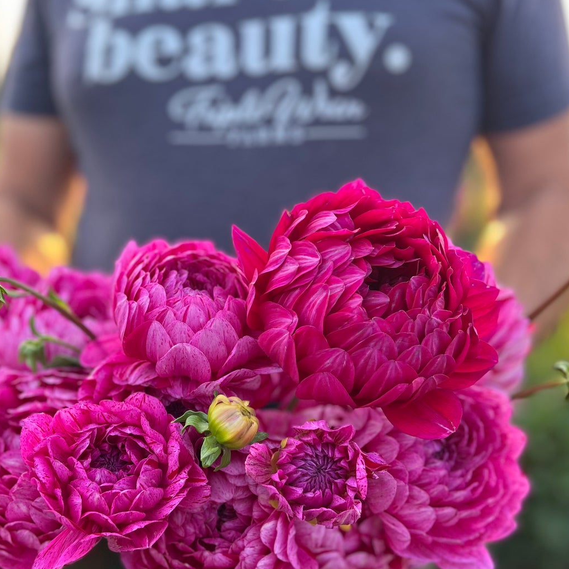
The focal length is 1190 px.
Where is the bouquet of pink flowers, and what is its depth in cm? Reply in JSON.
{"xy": [215, 412], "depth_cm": 75.9}
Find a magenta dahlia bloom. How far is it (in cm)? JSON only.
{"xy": [371, 309], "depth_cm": 77.4}
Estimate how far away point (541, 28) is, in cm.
131.7
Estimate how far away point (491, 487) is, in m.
0.836
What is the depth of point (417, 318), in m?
0.754
